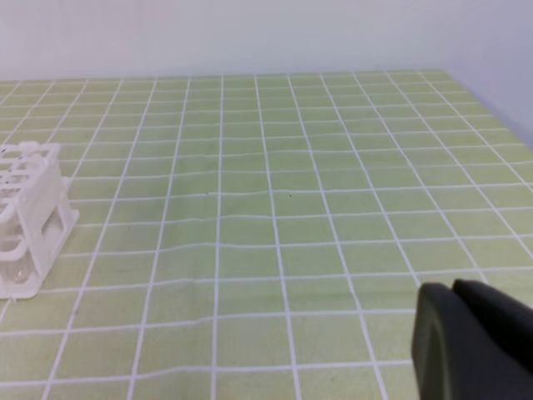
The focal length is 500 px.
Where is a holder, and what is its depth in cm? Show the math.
Pixel: (36, 218)
Edge pixels: (39, 143), (39, 288)
Apparent size = 288 - 143 = 145 px
Actual size ≈ 10.9 cm
Distance = focal length * actual size / apparent size = 500 * 10.9 / 145 = 37.6 cm
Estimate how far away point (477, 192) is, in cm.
46.6
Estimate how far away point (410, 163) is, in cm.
51.2
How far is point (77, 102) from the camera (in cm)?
65.8
